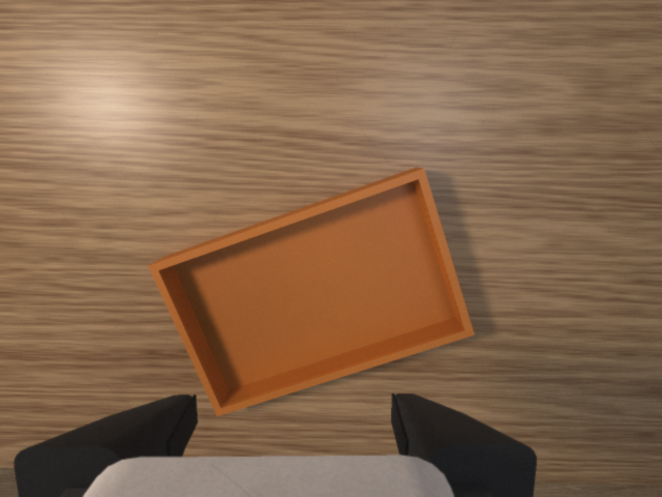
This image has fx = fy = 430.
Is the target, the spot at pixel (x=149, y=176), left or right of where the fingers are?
left
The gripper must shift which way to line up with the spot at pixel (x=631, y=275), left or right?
right
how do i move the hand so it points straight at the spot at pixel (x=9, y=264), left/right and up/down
left: 21.6 centimeters and up: 0.6 centimeters
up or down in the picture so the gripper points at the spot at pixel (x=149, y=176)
up
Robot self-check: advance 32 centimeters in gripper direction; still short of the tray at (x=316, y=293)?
no
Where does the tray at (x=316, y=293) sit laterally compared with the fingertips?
right: 0.3 centimeters
